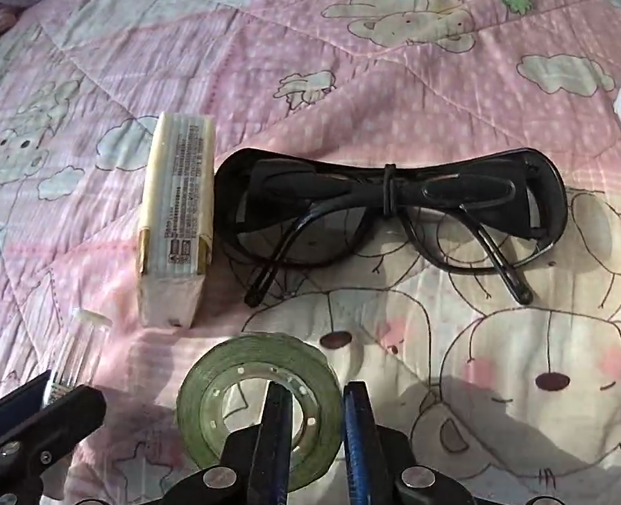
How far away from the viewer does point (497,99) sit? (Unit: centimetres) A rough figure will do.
21 centimetres
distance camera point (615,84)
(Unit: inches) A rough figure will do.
8 inches
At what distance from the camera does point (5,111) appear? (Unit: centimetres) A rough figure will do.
31 centimetres
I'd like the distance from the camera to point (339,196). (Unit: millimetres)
168 millimetres
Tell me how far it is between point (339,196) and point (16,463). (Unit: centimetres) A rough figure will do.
15 centimetres
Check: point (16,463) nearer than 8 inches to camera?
Yes
